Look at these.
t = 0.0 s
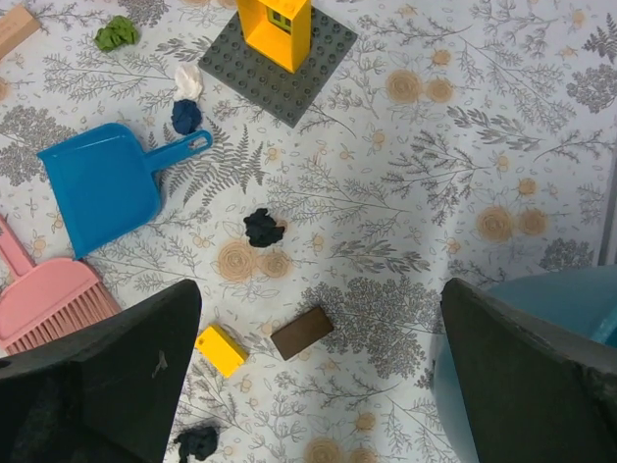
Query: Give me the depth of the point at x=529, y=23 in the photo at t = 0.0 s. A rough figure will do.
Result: 48 cm
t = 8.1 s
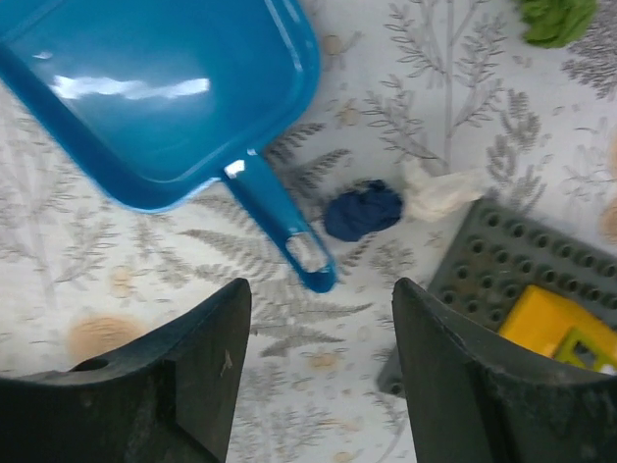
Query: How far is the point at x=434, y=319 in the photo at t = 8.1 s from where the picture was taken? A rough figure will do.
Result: 10 cm
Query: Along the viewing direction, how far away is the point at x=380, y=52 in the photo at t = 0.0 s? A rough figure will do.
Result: 48 cm
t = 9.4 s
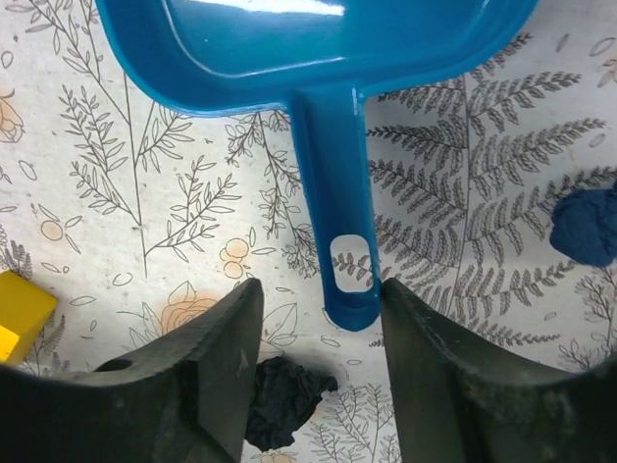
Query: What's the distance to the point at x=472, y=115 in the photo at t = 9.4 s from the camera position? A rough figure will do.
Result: 14 cm
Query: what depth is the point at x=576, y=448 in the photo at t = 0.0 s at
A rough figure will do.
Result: 7 cm
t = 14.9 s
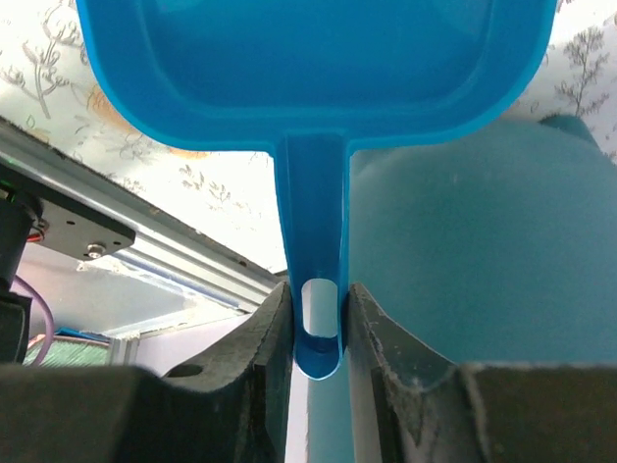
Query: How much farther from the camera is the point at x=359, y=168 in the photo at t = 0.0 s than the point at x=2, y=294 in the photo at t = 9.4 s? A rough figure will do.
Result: 28 cm
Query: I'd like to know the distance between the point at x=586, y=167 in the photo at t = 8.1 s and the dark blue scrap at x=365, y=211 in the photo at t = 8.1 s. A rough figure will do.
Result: 13 cm
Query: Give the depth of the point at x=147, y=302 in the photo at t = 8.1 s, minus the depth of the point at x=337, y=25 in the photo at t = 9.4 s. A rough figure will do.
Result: 11 cm
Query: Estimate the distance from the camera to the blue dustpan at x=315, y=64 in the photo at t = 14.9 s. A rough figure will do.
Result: 12 cm
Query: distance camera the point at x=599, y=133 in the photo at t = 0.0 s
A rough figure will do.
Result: 46 cm
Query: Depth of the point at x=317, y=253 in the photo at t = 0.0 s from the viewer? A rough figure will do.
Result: 45 cm
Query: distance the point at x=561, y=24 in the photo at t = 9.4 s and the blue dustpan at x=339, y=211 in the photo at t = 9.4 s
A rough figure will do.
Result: 9 cm
